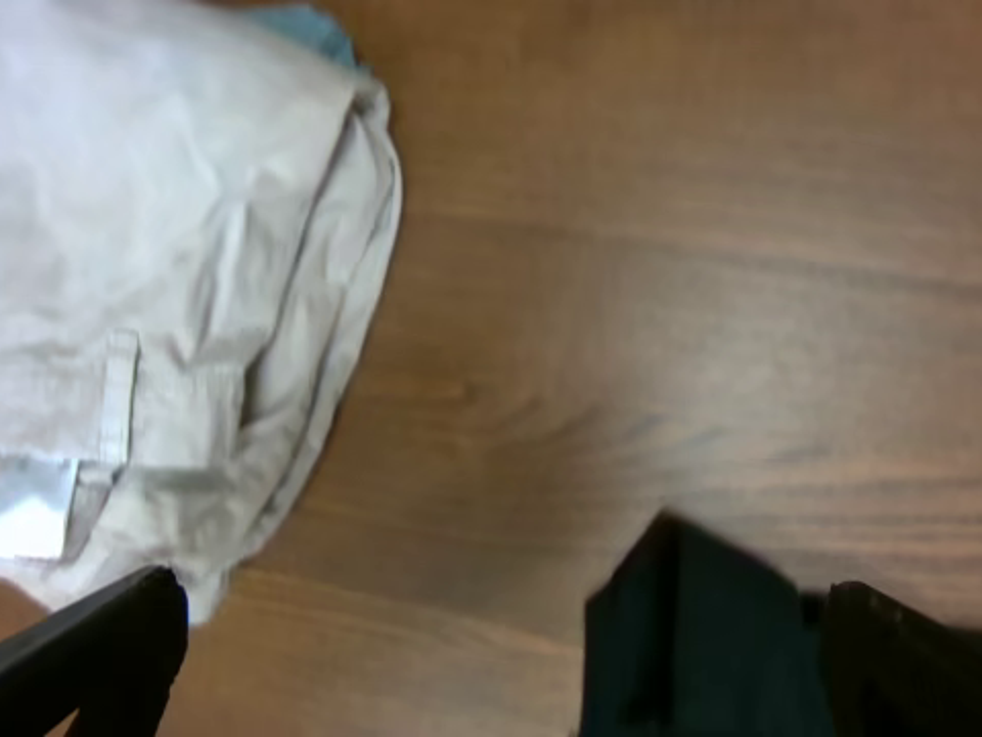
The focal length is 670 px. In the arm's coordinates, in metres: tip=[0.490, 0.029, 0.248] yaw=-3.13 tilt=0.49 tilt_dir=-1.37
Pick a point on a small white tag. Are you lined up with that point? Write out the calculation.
Small white tag: at (21, 525)
Where the gripper would land: (553, 446)
Offset right in the image ≈ -0.217 m
Offset up in the image ≈ -0.027 m
Image right, in the arm's axes = (cos(yaw), sin(yaw)) = (cos(-3.13), sin(-3.13)) = (-1.000, -0.012)
Image up, in the arm's axes = (-sin(yaw), cos(yaw)) = (0.012, -1.000)
Move = offset right × image right + offset up × image up = -0.217 × (-1.000, -0.012) + (-0.027) × (0.012, -1.000) = (0.217, 0.030) m
Goal = tip + move = (0.490, 0.029) + (0.217, 0.030) = (0.707, 0.059) m
Length of the move = √(0.217² + 0.030²) = 0.219 m
Lined up (within 0.02 m)? 0.219 ≥ 0.02, so no
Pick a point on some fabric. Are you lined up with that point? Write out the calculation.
Fabric: at (125, 175)
Where the gripper would land: (553, 446)
Offset right in the image ≈ -0.182 m
Offset up in the image ≈ 0.121 m
Image right, in the arm's axes = (cos(yaw), sin(yaw)) = (cos(-3.13), sin(-3.13)) = (-1.000, -0.012)
Image up, in the arm's axes = (-sin(yaw), cos(yaw)) = (0.012, -1.000)
Move = offset right × image right + offset up × image up = -0.182 × (-1.000, -0.012) + 0.121 × (0.012, -1.000) = (0.183, -0.119) m
Goal = tip + move = (0.490, 0.029) + (0.183, -0.119) = (0.673, -0.090) m
Length of the move = √(0.183² + (-0.119)²) = 0.218 m
Lined up (within 0.02 m)? 0.218 ≥ 0.02, so no
